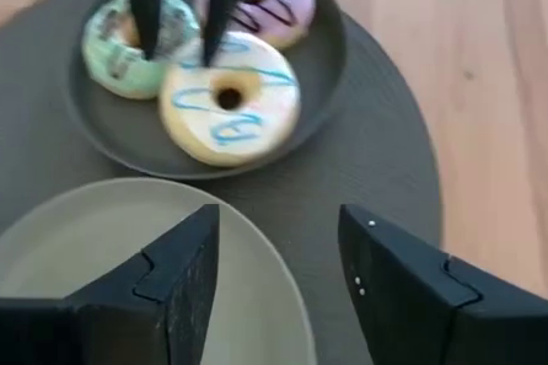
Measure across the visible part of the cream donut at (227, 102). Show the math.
Physical size ≈ 8.7 cm
Edge pixels: (160, 98), (299, 98)
Size in the image = 299 - 160 = 139 px
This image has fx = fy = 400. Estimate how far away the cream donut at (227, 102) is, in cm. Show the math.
Depth = focal length * physical size / size in the image = 400 * 8.7 / 139 = 25.0 cm
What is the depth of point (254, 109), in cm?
24.1
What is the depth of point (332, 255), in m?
0.23
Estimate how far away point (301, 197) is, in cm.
25.0
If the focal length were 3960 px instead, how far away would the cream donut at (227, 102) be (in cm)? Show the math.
Depth = focal length * physical size / size in the image = 3960 * 8.7 / 139 = 247.9 cm
